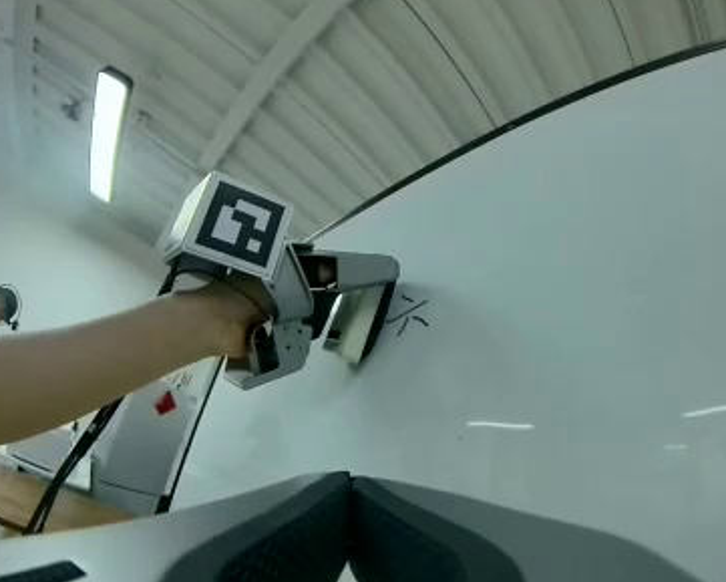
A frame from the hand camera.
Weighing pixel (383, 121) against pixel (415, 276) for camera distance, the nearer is pixel (415, 276).
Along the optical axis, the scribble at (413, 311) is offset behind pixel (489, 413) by 10.9 cm.
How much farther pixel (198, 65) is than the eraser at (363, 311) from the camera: 110.3 cm.
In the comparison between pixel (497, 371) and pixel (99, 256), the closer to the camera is pixel (497, 371).
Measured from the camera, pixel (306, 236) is 243.4 cm away.
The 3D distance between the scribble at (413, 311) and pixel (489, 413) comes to 13.1 cm.
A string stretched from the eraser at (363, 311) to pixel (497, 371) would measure 14.3 cm.
